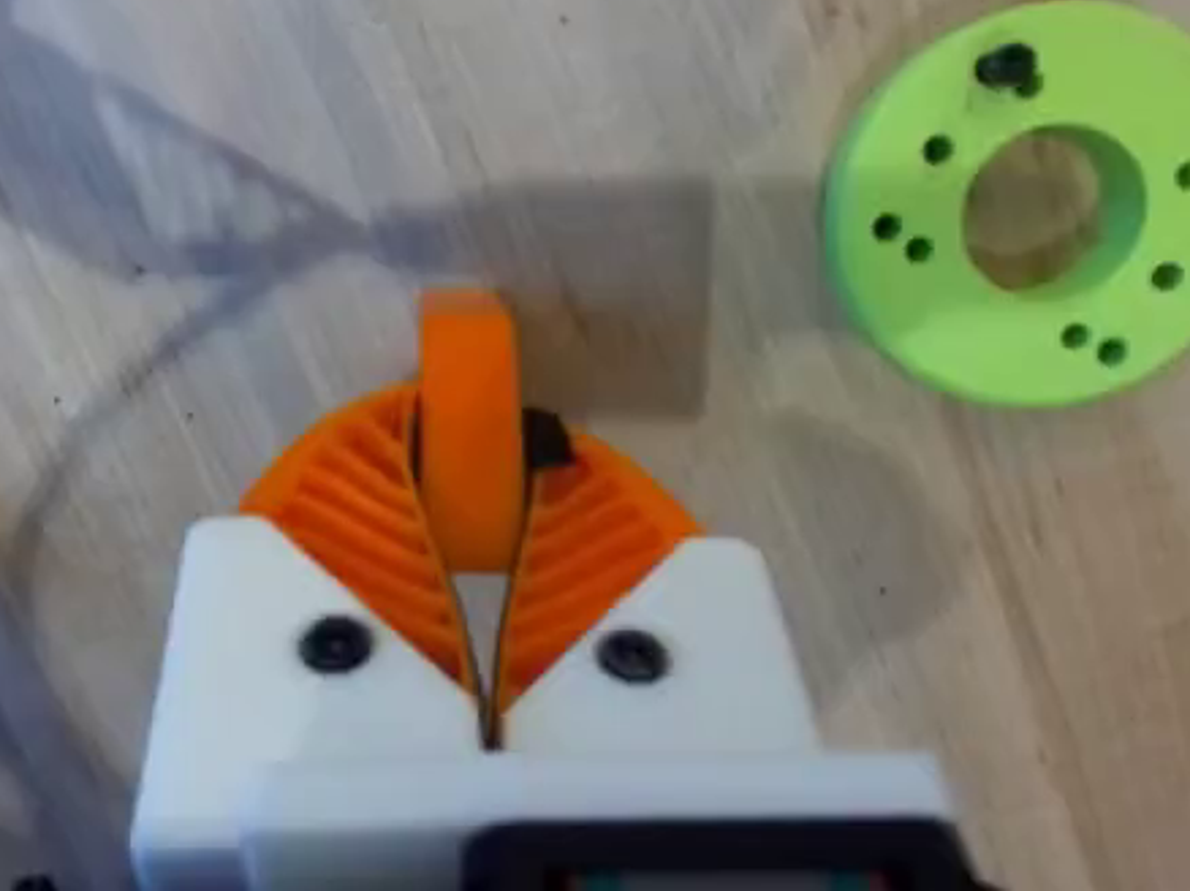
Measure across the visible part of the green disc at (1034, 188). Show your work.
Physical size ≈ 8.7 cm
Edge pixels: (908, 61), (1188, 342)
Size in pixels = √((1188 - 908)² + (342 - 61)²) = 397 px
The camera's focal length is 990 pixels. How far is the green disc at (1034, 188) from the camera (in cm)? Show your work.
Distance = focal length × physical size / size in pixels = 990 × 8.7 / 397 = 21.7 cm
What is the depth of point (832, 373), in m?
0.247
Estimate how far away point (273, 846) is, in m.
0.108
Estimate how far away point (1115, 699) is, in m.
0.257
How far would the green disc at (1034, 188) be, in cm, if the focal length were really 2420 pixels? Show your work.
Distance = focal length × physical size / size in pixels = 2420 × 8.7 / 397 = 53.0 cm
